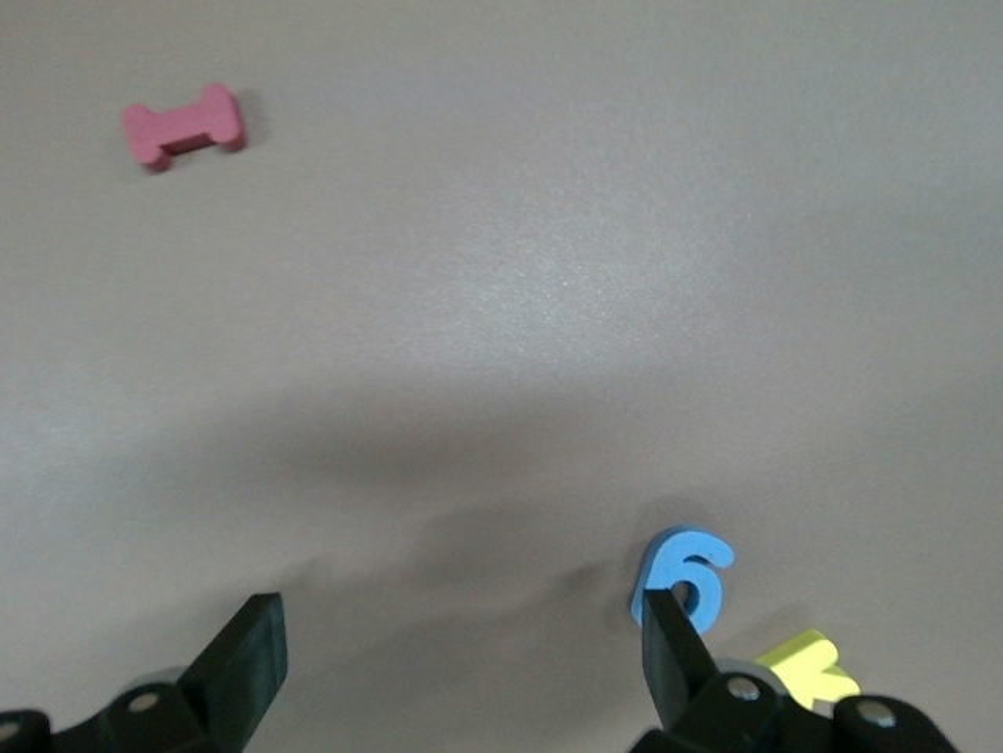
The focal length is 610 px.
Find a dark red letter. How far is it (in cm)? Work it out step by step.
Location: (184, 126)
Opposite edges: (127, 143), (242, 113)
Size in the image = sqrt((242 - 127)^2 + (143 - 113)^2) = 119 px
Real size ≈ 3.4 cm
Distance from the camera = focal length * real size / size in the image = 610 * 3.4 / 119 = 17.4 cm
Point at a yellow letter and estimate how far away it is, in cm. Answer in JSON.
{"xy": [807, 665], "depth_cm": 18.5}
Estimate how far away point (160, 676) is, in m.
0.176
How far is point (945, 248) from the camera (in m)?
0.189
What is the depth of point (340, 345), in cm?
18.3
